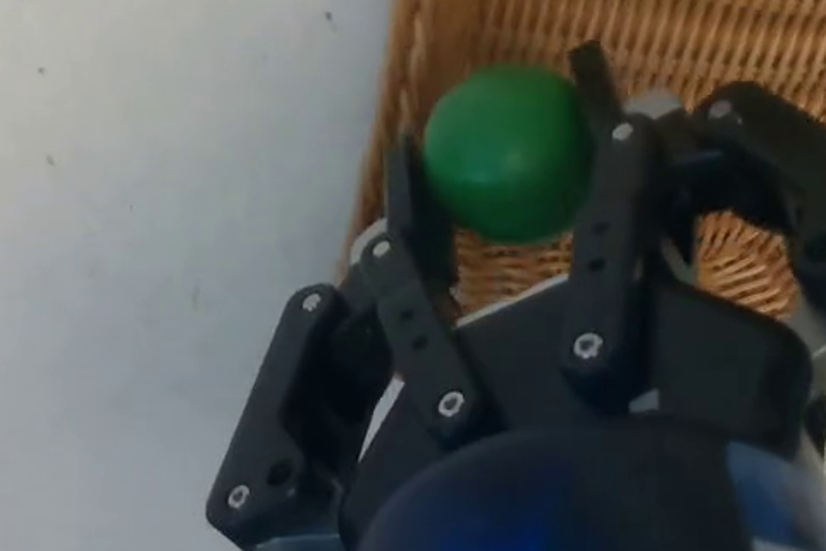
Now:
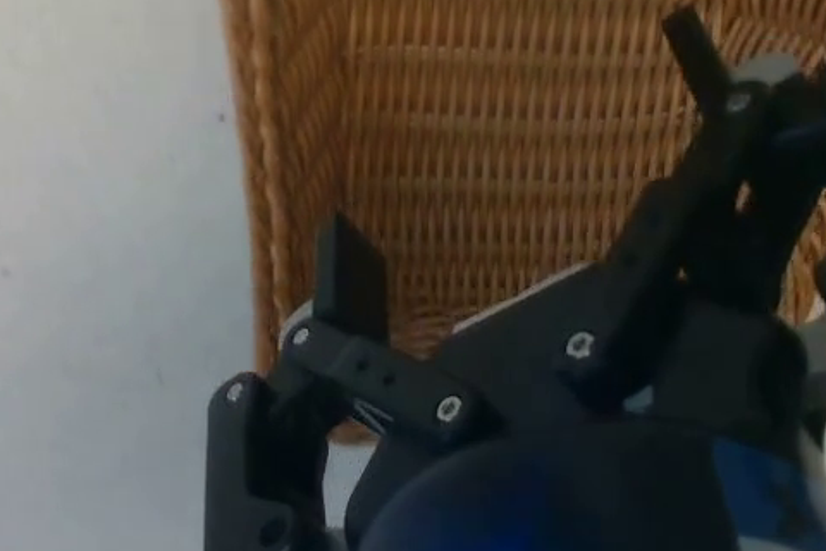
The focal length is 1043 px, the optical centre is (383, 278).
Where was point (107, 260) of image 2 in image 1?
[166, 160]
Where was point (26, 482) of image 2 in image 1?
[23, 393]
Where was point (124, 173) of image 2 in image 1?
[206, 65]
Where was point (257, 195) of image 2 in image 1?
[393, 100]
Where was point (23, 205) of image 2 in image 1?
[85, 88]
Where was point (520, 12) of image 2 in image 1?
out of view
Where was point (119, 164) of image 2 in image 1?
[203, 54]
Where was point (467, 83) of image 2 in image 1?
[611, 9]
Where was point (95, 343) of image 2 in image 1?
[132, 250]
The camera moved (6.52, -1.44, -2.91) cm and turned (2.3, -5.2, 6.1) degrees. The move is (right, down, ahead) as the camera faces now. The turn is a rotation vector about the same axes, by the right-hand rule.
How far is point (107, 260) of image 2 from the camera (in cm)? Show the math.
Match in image 1: (166, 160)
Lens distortion: small
Without the rotation = (166, 160) rotated by (-2.3, 5.2, -6.1) degrees = (255, 222)
Shift in x = 255 - 107 = 148 px
Pixels from centre = 255 - 383 = -128 px
Depth = (focal length * move right - pixels from centre * move ahead) / shift = (1043 * 6.52 - (-128) * (-2.91)) / 148 = (6800.36 - 372.48) / 148 = 6427.88 / 148 = 43.4 cm
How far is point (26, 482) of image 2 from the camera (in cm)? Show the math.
Match in image 1: (23, 393)
Lens distortion: small
Without the rotation = (23, 393) rotated by (-2.3, 5.2, -6.1) degrees = (140, 464)
Shift in x = 140 - 26 = 114 px
Pixels from centre = 140 - 383 = -243 px
Depth = (focal length * move right - pixels from centre * move ahead) / shift = (1043 * 6.52 - (-243) * (-2.91)) / 114 = (6800.36 - 707.13) / 114 = 6093.23 / 114 = 53.4 cm
